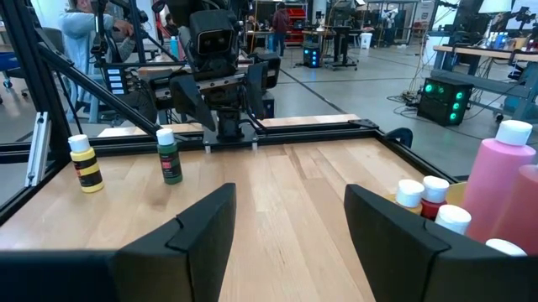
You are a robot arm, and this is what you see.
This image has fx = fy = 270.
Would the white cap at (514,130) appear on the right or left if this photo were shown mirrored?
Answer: left
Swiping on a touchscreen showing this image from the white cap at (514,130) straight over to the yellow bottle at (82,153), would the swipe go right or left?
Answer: left
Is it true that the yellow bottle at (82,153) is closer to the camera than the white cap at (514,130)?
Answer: no
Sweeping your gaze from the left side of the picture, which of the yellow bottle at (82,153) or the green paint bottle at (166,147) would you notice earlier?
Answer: the yellow bottle
